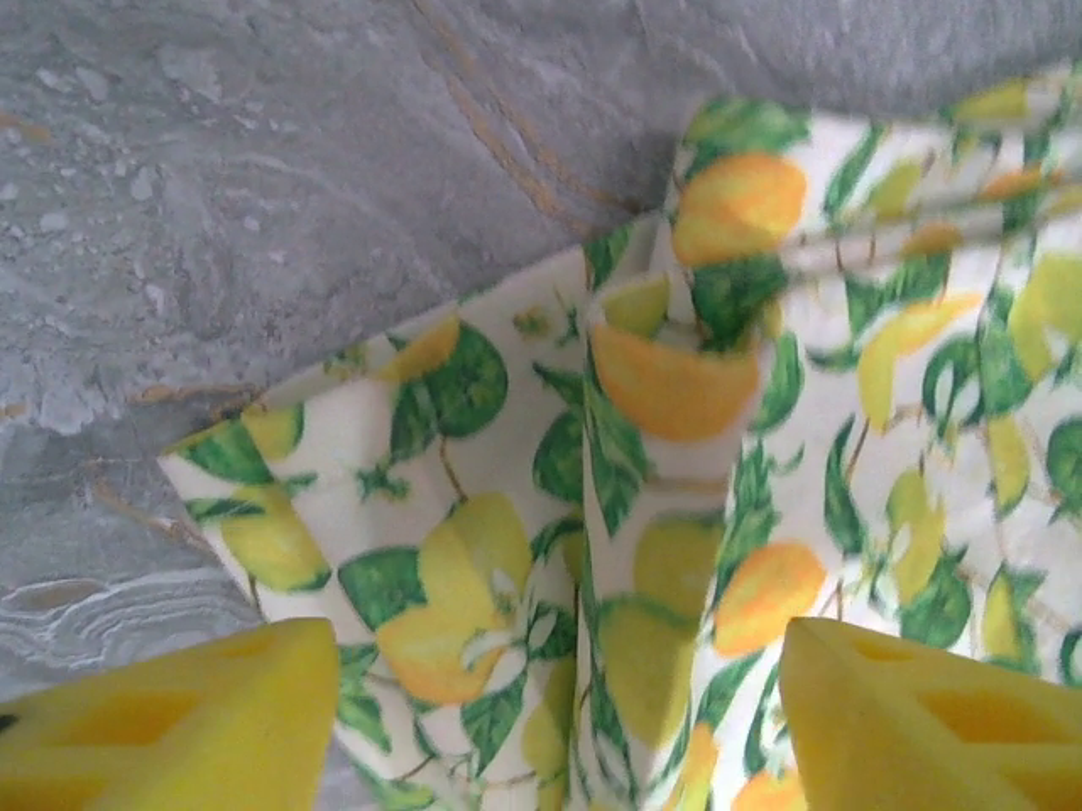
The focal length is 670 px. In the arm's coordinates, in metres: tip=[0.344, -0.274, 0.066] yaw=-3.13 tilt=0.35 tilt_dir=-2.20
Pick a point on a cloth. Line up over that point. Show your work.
Cloth: pixel (562, 499)
Where the gripper would land: (527, 579)
Gap right in the image ≈ 0.008 m
Gap up in the image ≈ 0.013 m
Image right, in the arm's axes = (cos(yaw), sin(yaw)) = (cos(-3.13), sin(-3.13)) = (-1.000, -0.012)
Image up, in the arm's axes = (-sin(yaw), cos(yaw)) = (0.012, -1.000)
Move = gap right · image right + gap up · image up = 0.008 · (-1.000, -0.012) + 0.013 · (0.012, -1.000) = (-0.008, -0.013) m
Target = tip + move = (0.344, -0.274) + (-0.008, -0.013) = (0.336, -0.287) m
Distance to move = √((-0.008)² + (-0.013)²) = 0.015 m
Lined up already (within 0.02 m)? 0.015 < 0.02, so yes
